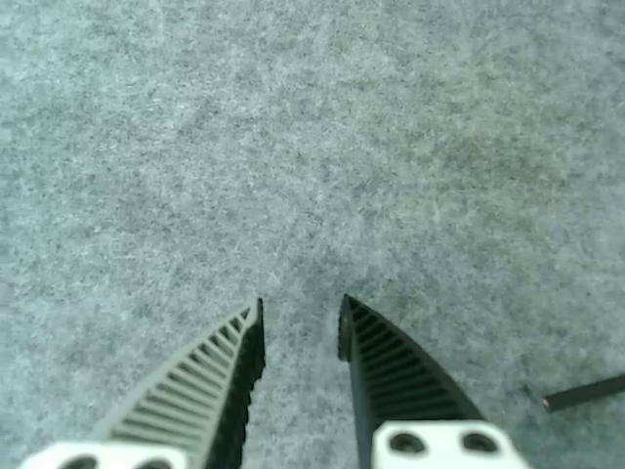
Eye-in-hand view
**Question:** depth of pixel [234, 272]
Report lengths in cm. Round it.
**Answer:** around 17 cm

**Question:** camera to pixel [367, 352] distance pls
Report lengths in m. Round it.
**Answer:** around 0.10 m

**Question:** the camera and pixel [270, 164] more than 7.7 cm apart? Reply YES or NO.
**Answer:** YES

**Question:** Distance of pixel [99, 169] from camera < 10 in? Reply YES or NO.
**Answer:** YES

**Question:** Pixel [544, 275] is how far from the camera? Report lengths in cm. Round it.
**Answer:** around 17 cm

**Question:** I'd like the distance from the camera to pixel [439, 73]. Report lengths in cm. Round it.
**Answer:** around 18 cm

